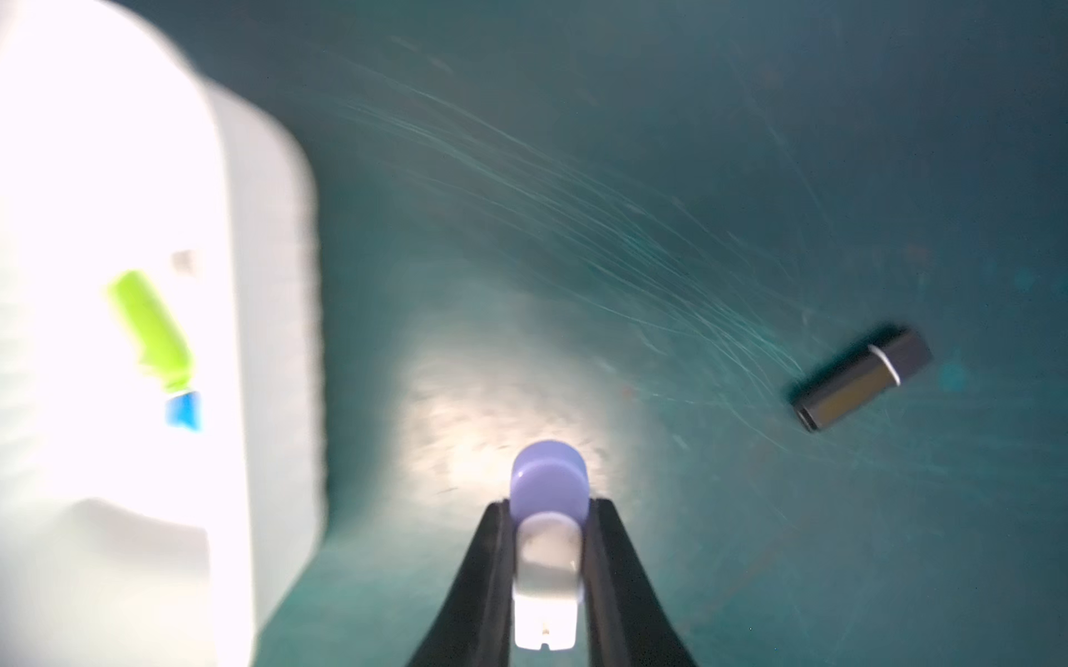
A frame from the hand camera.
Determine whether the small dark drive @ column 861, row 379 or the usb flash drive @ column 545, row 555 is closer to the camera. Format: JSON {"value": "usb flash drive"}
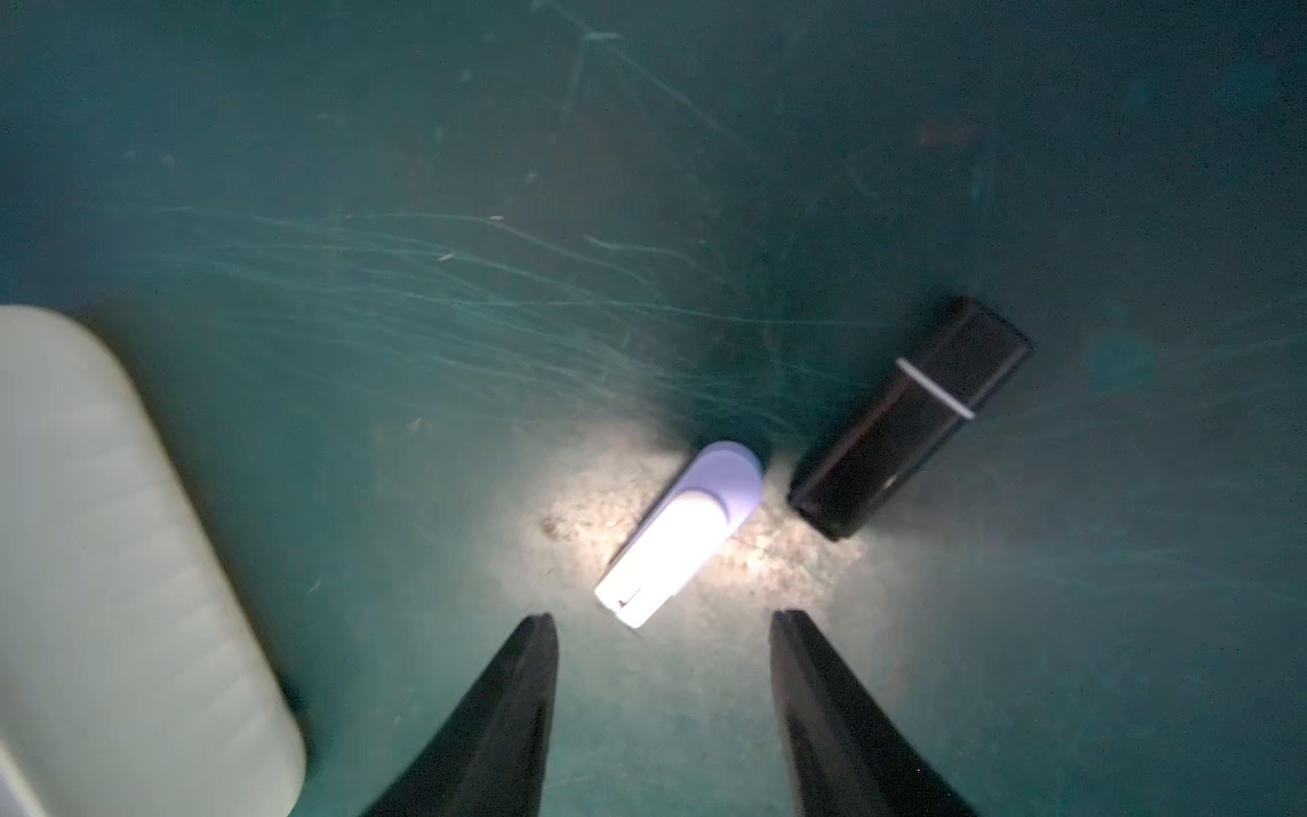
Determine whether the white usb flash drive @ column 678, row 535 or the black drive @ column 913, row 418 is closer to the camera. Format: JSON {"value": "black drive"}
